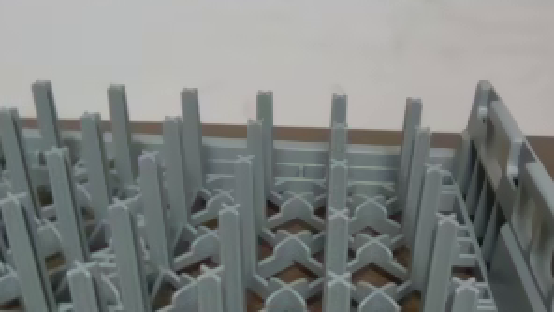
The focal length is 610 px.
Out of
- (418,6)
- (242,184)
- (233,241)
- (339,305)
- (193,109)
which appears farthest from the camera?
(418,6)

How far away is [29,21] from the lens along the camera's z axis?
1.965ft

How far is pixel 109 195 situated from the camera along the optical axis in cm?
44.0

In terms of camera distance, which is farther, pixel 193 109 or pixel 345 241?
pixel 193 109

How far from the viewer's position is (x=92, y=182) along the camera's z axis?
0.433m

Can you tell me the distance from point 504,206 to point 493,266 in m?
0.040

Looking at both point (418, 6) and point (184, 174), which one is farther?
point (418, 6)

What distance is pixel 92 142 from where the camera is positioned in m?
0.425

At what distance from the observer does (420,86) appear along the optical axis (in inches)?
23.61

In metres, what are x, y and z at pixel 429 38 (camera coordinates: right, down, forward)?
(0.145, -0.110, 0.580)

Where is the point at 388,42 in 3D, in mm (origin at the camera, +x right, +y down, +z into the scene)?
(107, -107, 584)

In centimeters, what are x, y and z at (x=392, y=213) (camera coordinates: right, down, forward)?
(8.8, 4.4, 45.5)

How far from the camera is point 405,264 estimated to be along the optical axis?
0.401 meters

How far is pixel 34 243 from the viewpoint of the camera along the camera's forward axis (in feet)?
1.051

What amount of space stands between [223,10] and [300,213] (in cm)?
23.3

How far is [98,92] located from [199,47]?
0.112 metres

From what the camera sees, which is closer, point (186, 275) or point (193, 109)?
point (186, 275)

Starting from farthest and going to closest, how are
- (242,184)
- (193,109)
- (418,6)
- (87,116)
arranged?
(418,6)
(193,109)
(87,116)
(242,184)

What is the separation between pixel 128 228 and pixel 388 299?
0.493 feet

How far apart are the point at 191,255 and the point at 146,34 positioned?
0.278 m

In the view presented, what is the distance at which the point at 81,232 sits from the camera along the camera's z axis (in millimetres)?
379

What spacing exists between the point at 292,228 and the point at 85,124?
0.158 metres

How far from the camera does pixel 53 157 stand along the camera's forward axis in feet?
1.187
